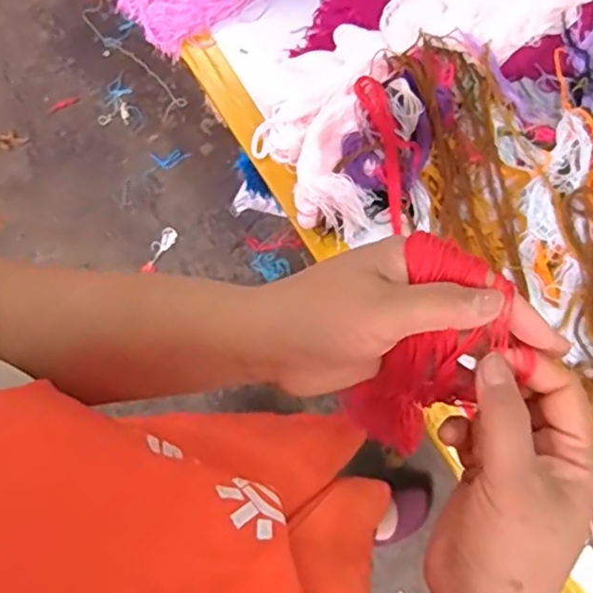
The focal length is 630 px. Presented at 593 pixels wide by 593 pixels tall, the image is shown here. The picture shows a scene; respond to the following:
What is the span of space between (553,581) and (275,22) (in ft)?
2.313

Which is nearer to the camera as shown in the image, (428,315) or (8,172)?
(428,315)

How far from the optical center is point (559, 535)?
28.0 cm

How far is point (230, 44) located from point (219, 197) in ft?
2.160

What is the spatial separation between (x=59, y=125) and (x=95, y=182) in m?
0.171

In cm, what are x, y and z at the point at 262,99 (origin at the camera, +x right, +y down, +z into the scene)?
(-4.0, -23.5, 73.8)

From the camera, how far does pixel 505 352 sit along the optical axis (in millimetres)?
308

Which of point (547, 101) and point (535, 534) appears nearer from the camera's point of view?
point (535, 534)

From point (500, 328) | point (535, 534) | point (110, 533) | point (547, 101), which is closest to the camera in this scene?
point (110, 533)

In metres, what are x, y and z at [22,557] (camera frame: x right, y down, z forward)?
(-0.084, 0.079, 0.210)

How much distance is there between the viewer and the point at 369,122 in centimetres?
68.3

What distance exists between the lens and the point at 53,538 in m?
0.221

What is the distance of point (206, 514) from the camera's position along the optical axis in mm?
272

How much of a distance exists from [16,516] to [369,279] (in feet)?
0.548

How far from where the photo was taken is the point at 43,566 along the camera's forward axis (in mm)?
212

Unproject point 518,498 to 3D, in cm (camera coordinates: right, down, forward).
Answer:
(9.7, 8.7, 27.7)

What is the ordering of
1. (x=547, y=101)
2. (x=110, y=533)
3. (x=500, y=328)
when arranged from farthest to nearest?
(x=547, y=101), (x=500, y=328), (x=110, y=533)

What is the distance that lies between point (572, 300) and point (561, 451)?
15.75 inches

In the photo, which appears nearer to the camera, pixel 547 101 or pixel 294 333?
pixel 294 333

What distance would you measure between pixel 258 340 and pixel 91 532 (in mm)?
107

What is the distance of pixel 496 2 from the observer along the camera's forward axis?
27.64 inches

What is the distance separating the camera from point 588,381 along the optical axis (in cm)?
64.1

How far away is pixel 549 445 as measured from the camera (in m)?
0.302
